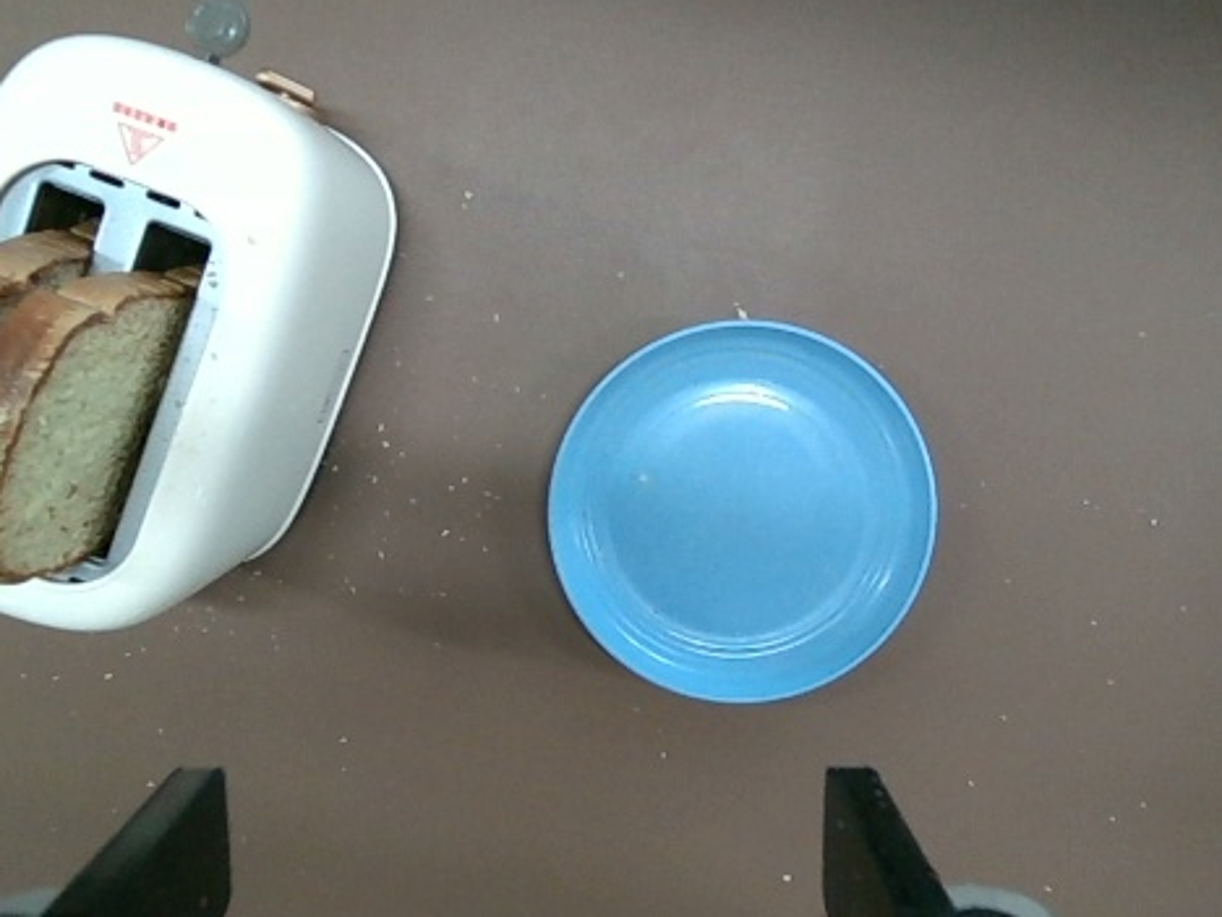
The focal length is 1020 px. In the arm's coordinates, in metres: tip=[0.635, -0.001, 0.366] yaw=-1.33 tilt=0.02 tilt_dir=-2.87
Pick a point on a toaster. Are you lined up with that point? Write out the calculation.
Toaster: pixel (204, 165)
Where the gripper would land: (573, 450)
Error right in the picture ≈ -0.126 m
Error up in the picture ≈ 0.129 m
Picture right, in the arm's axes = (cos(yaw), sin(yaw)) = (cos(-1.33), sin(-1.33)) = (0.238, -0.971)
Picture up, in the arm's axes = (-sin(yaw), cos(yaw)) = (0.971, 0.238)
Move = error right × picture right + error up × picture up = -0.126 × (0.238, -0.971) + 0.129 × (0.971, 0.238) = (0.095, 0.153) m
New position = tip + move = (0.635, -0.001) + (0.095, 0.153) = (0.730, 0.152) m
Length of the move = √(0.095² + 0.153²) = 0.180 m
Lined up (within 0.02 m)? 0.180 ≥ 0.02, so no
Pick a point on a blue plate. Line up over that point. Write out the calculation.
Blue plate: pixel (745, 500)
Where the gripper would land: (573, 450)
Error right in the picture ≈ 0.089 m
Error up in the picture ≈ -0.031 m
Picture right, in the arm's axes = (cos(yaw), sin(yaw)) = (cos(-1.33), sin(-1.33)) = (0.238, -0.971)
Picture up, in the arm's axes = (-sin(yaw), cos(yaw)) = (0.971, 0.238)
Move = error right × picture right + error up × picture up = 0.089 × (0.238, -0.971) + (-0.031) × (0.971, 0.238) = (-0.009, -0.094) m
New position = tip + move = (0.635, -0.001) + (-0.009, -0.094) = (0.626, -0.095) m
Length of the move = √((-0.009)² + (-0.094)²) = 0.094 m
Lined up to begin with (within 0.02 m)? 0.094 ≥ 0.02, so no
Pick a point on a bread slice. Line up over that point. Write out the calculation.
Bread slice: pixel (66, 387)
Where the gripper would land: (573, 450)
Error right in the picture ≈ -0.155 m
Error up in the picture ≈ 0.053 m
Picture right, in the arm's axes = (cos(yaw), sin(yaw)) = (cos(-1.33), sin(-1.33)) = (0.238, -0.971)
Picture up, in the arm's axes = (-sin(yaw), cos(yaw)) = (0.971, 0.238)
Move = error right × picture right + error up × picture up = -0.155 × (0.238, -0.971) + 0.053 × (0.971, 0.238) = (0.015, 0.163) m
New position = tip + move = (0.635, -0.001) + (0.015, 0.163) = (0.650, 0.162) m
Length of the move = √(0.015² + 0.163²) = 0.164 m
Lined up to begin with (within 0.02 m)? 0.164 ≥ 0.02, so no
